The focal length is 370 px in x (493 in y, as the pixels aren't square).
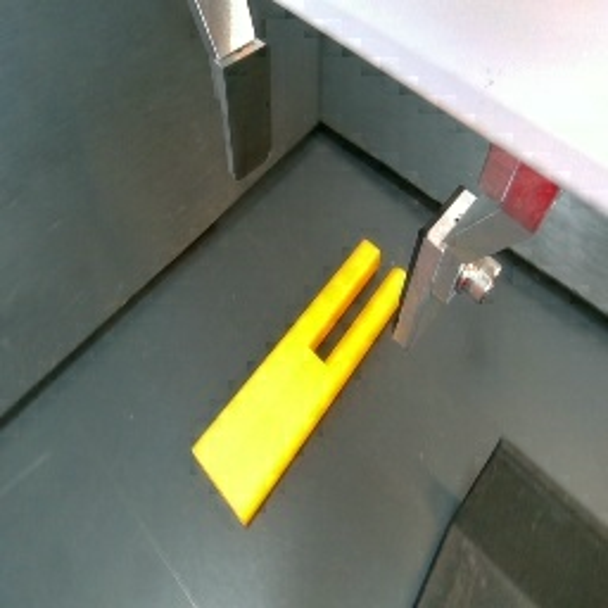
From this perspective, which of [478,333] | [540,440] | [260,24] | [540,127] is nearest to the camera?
[540,127]

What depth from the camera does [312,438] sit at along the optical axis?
0.685 feet

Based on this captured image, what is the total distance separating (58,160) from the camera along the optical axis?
0.21 meters

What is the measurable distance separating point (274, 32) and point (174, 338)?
0.646ft

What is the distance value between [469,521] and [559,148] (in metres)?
0.16

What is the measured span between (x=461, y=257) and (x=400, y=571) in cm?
13.1

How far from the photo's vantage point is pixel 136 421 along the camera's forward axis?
21.2 centimetres

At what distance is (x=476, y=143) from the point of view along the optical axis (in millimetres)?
268

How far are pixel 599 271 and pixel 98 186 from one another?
319 mm

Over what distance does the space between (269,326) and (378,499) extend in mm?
101

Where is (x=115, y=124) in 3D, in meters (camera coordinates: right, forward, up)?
(-0.114, 0.231, 0.085)

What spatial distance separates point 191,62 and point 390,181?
165 mm

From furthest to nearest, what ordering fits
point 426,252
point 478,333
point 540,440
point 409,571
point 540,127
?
1. point 478,333
2. point 540,440
3. point 409,571
4. point 426,252
5. point 540,127

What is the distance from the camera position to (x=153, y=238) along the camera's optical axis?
0.25 m

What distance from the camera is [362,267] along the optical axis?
24.4 cm

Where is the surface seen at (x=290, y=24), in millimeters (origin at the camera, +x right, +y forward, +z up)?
(-5, 302, 173)

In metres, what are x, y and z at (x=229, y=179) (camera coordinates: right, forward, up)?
(-0.050, 0.276, 0.071)

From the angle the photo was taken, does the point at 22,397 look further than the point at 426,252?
Yes

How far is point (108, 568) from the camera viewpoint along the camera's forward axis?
0.18 m

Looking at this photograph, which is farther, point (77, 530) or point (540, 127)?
point (77, 530)

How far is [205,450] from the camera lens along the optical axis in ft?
0.62

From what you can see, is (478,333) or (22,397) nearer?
(22,397)

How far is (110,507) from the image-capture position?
191 mm
